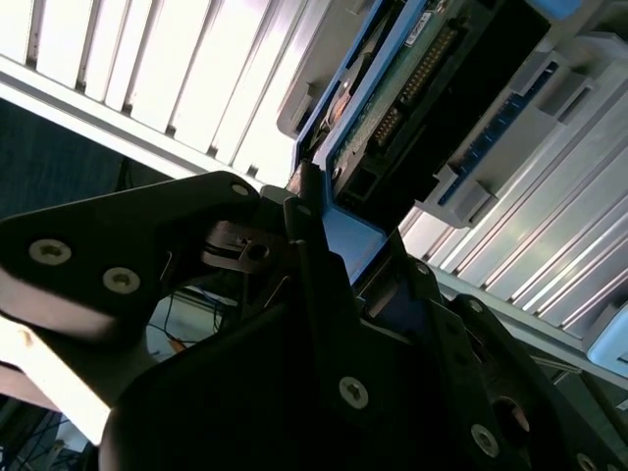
what is distance of pixel <513, 212> to the camera
Tell me briefly.
Answer: Around 37.5 centimeters.
Let me know the depth of pixel <271, 329>. Tell me briefly.
Answer: It's roughly 8.0 centimeters from the lens.
Given pixel <363, 110> and pixel <338, 20>, return the one farther from the camera. Tell me briefly.
Answer: Looks like pixel <338, 20>.
How far off is pixel <287, 155> from whoever took this picture? Tell me briefly.
Answer: 35.2 centimeters, roughly.
Ranking pixel <161, 68> and pixel <368, 252> by distance from the camera, which comes out farther? Tell me briefly.
Answer: Farther: pixel <161, 68>
Distance, pixel <287, 155> to pixel <271, 329>? Tell me briefly.
Answer: Somewhere around 28.7 centimeters.
